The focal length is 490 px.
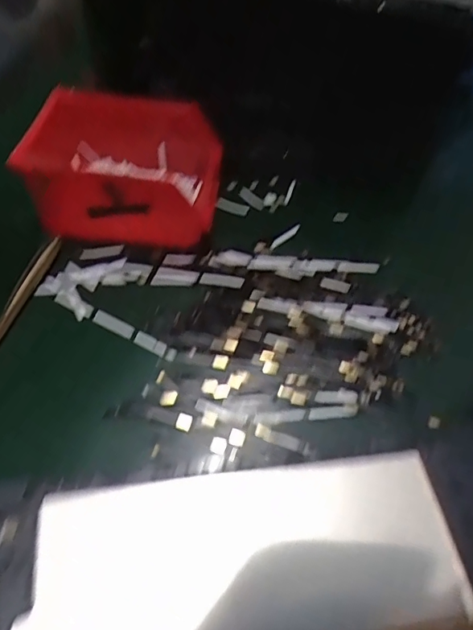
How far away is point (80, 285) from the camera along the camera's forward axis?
0.374 m

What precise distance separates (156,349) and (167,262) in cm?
8.3

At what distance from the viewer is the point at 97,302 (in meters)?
0.362

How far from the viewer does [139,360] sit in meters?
0.331

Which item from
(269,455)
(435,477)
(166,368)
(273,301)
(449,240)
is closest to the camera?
(435,477)

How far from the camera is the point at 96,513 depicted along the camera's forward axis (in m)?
0.157

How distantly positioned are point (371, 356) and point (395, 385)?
2.7cm

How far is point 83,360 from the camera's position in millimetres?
331

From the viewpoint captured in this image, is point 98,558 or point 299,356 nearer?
point 98,558

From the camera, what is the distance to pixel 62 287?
0.372 meters

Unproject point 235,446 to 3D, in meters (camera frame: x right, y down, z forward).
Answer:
(-0.001, 0.079, 0.295)

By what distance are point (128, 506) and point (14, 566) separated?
0.036 meters

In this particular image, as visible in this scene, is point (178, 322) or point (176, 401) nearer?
point (176, 401)

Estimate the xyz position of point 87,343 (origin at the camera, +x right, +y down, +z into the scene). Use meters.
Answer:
(-0.104, 0.020, 0.342)

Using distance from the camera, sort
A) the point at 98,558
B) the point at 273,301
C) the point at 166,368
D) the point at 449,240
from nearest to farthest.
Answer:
1. the point at 98,558
2. the point at 166,368
3. the point at 273,301
4. the point at 449,240

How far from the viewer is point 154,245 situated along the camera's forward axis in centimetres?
40.3

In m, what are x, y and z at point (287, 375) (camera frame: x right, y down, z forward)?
(0.034, 0.041, 0.329)

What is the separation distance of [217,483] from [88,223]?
28.0 centimetres

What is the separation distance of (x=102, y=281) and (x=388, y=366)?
22.1cm

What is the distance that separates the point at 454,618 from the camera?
5.62 inches

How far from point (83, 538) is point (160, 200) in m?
0.258

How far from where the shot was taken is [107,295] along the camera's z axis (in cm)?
36.7

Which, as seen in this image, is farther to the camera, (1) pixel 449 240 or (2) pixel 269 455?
(1) pixel 449 240
